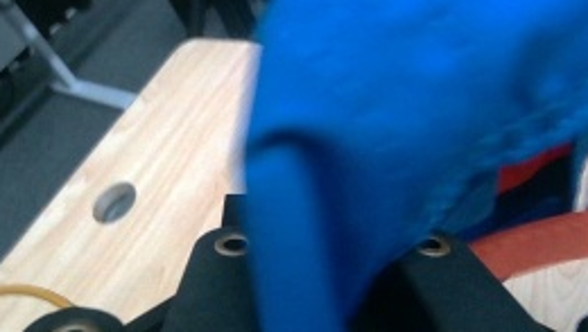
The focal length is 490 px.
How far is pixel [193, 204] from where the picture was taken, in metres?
0.457 m or so.

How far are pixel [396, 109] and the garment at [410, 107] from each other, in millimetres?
The distance is about 2 mm.

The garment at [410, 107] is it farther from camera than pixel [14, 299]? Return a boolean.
false

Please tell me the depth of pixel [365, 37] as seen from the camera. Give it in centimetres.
Depth: 7.1 cm.

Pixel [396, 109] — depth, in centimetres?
It's roughly 7.1 cm from the lens.

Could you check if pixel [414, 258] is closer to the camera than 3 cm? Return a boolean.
false

